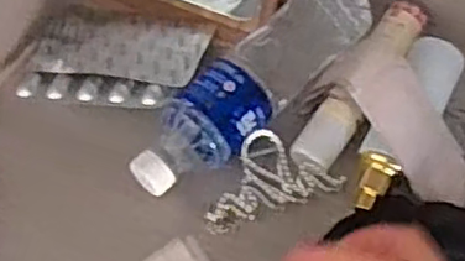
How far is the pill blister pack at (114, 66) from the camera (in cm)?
62.3
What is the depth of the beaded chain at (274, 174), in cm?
59.8
